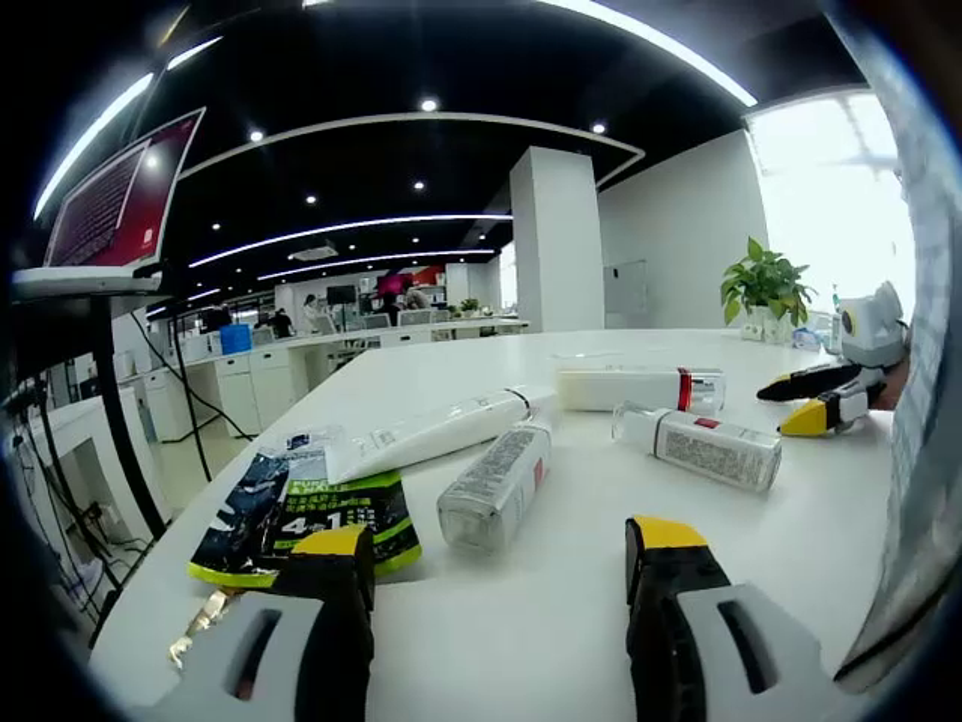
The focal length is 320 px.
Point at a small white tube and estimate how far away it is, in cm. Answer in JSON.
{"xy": [483, 507], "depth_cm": 11.8}
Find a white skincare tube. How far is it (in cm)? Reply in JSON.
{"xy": [732, 455], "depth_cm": 13.3}
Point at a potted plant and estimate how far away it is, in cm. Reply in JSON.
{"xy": [749, 282], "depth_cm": 85.8}
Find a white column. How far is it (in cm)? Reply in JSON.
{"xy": [552, 181], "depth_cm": 266.8}
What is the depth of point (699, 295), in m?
2.429
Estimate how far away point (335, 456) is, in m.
0.205
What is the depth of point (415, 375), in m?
0.496
